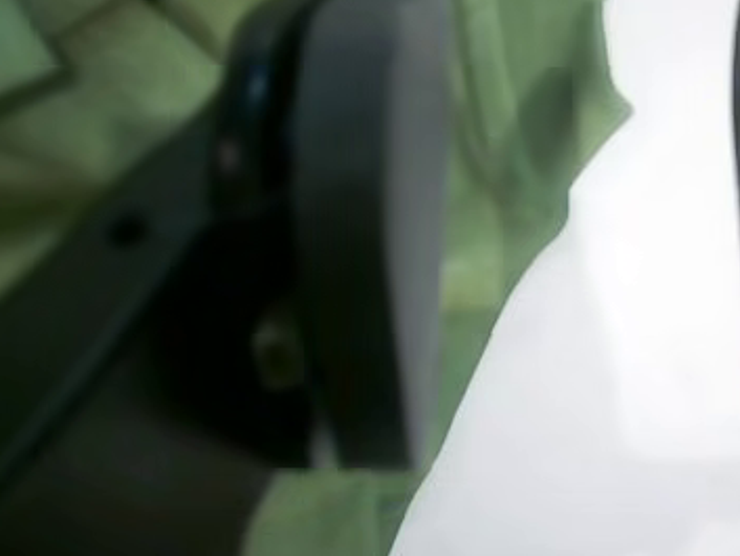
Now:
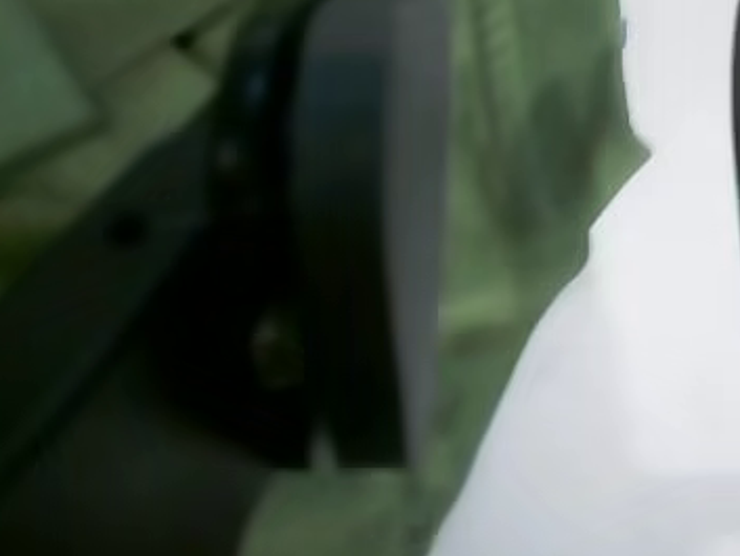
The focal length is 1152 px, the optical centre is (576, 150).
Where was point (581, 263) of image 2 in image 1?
[562, 224]
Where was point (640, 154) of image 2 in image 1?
[621, 113]
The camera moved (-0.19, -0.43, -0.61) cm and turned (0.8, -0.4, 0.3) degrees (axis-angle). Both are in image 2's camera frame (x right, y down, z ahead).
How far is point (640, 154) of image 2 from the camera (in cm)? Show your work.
Match in image 1: (621, 113)
Lens distortion: small
Corrected for the turn = (621, 113) rotated by (-0.8, 0.4, -0.3) degrees = (629, 129)
Shift in y = 129 − 154 = -25 px
Pixels from centre = 129 − 150 = -21 px
Depth = (focal length × move down − pixels from centre × move ahead) ÷ shift = (1152 × (-0.43) − (-21) × (-0.61)) ÷ (-25) = (-495.36 − 12.81) ÷ (-25) = -508.17 ÷ (-25) = 20.3 cm
